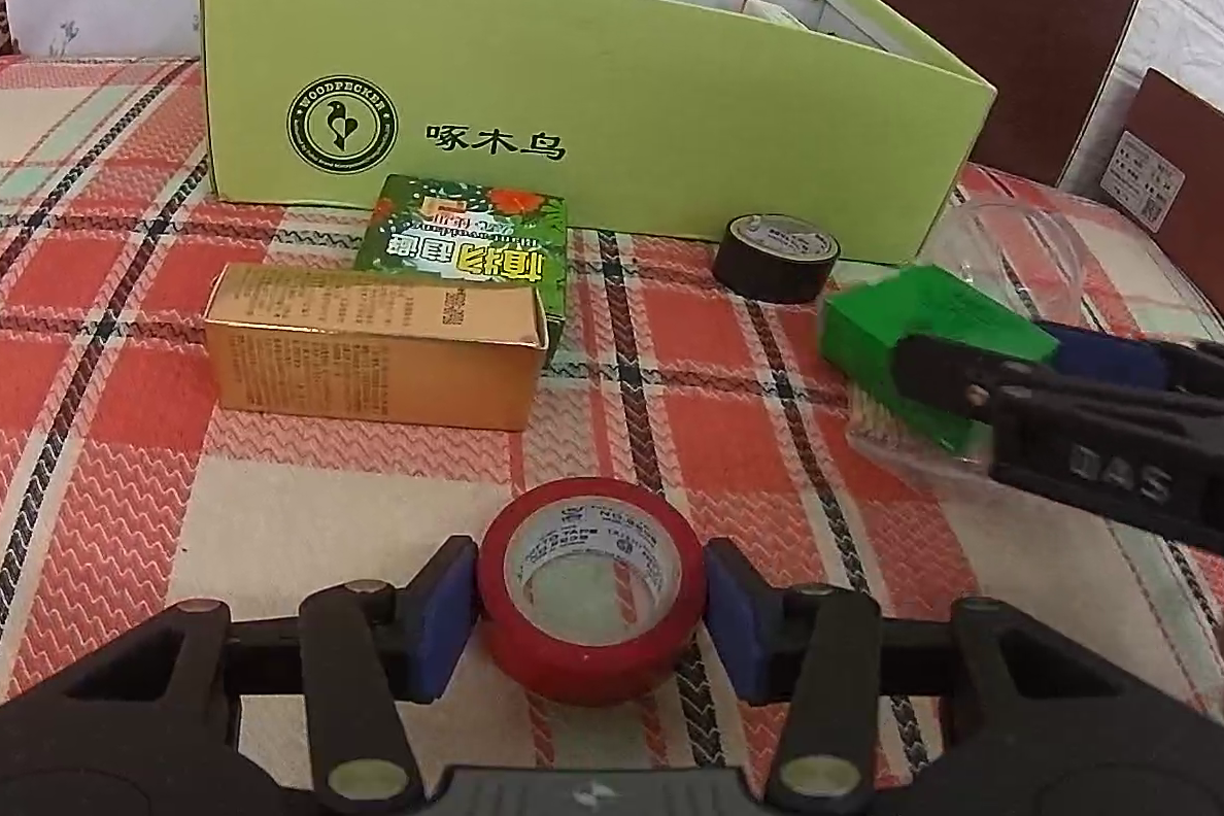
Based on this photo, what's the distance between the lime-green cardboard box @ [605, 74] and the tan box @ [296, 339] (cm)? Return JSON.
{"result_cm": 12.7}

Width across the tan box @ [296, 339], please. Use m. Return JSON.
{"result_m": 0.036}

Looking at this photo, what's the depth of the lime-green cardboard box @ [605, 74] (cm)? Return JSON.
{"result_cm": 22.8}

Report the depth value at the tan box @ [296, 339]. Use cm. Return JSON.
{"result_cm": 16.8}

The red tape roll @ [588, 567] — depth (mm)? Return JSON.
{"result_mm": 158}

